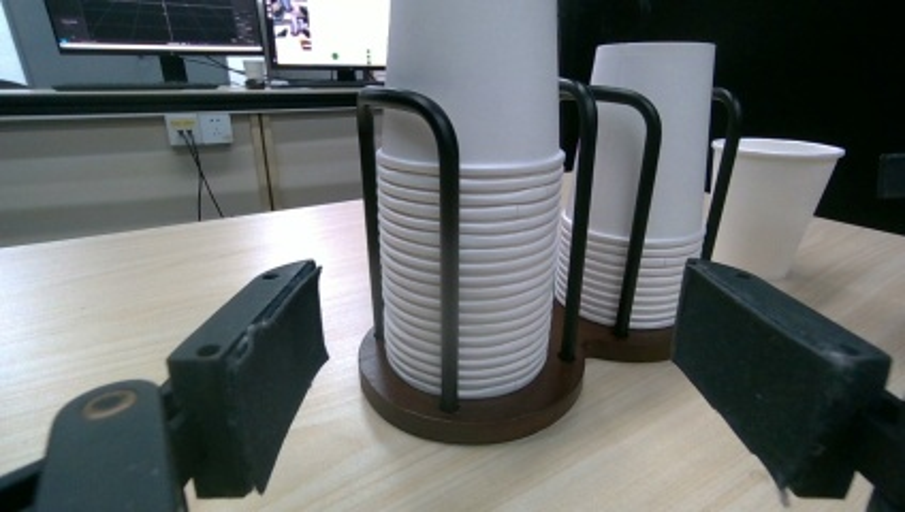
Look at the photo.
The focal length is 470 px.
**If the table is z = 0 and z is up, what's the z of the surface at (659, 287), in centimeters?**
3.6

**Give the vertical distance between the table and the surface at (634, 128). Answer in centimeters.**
11.2

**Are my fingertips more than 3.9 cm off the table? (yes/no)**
Yes.

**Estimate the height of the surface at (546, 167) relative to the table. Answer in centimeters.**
10.4

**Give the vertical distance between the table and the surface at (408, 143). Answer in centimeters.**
11.2

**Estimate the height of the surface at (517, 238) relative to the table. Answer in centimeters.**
7.9

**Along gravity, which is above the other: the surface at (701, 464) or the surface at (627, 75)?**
surface at (627, 75)

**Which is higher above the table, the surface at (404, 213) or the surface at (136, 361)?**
surface at (404, 213)

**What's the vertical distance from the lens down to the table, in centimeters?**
13.5

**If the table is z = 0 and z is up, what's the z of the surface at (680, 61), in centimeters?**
14.1

